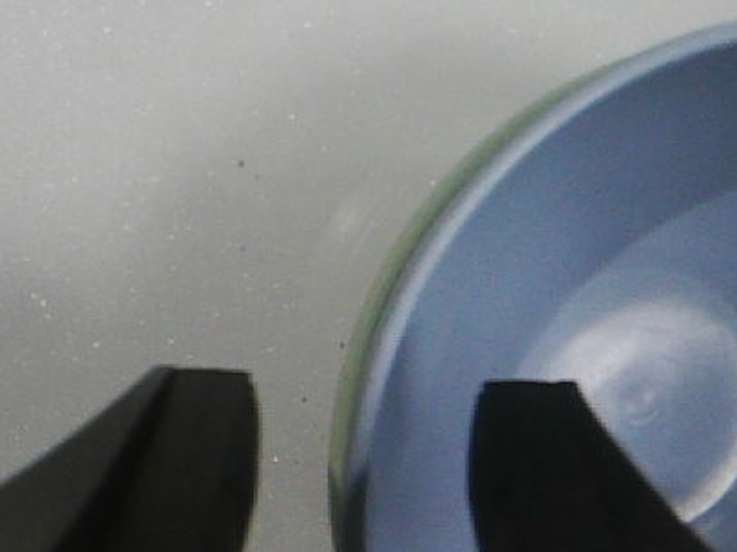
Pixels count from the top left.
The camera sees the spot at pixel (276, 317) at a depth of 0.192 m.
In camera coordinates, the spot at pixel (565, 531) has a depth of 0.086 m.
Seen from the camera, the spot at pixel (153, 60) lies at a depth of 0.185 m.
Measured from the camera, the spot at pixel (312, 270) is 0.192 m away.
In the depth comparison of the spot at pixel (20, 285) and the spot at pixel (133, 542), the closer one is the spot at pixel (133, 542).
